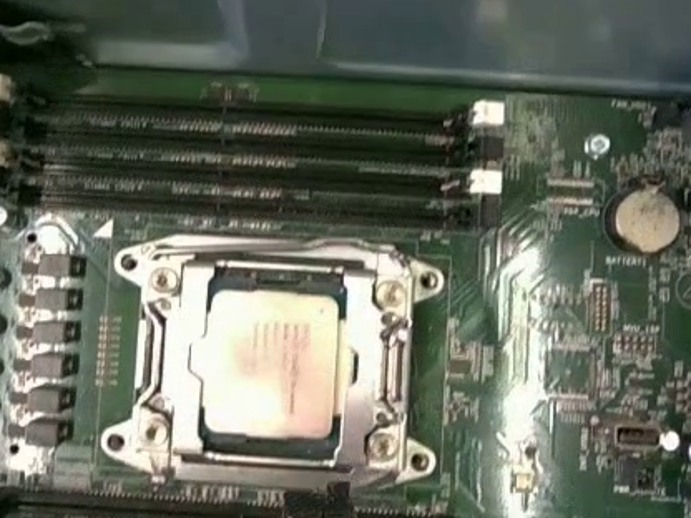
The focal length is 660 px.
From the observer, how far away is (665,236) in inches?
8.35

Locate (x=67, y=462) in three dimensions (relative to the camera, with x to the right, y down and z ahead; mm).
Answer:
(-86, 63, 196)

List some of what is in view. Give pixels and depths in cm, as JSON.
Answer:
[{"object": "green motherboard", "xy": [585, 356], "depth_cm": 21.3}, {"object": "cpu cover", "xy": [381, 356], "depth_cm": 20.1}]

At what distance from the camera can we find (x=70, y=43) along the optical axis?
19.8cm

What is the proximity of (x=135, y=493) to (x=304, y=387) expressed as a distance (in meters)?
0.063

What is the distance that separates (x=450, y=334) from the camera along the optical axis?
0.210 meters

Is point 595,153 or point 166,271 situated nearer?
point 166,271

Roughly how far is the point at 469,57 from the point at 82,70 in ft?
0.396

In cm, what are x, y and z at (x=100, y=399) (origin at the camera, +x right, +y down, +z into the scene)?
(-7.6, 4.4, 19.8)

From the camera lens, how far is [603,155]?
0.714 ft

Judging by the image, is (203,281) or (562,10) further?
(203,281)

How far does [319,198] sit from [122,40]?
3.07 inches

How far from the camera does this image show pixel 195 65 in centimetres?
20.8

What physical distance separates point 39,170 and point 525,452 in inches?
6.88

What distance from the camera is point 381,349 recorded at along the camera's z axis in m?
0.201

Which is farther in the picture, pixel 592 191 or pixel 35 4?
pixel 592 191

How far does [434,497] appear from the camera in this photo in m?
0.206

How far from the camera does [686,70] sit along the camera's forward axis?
0.203 meters
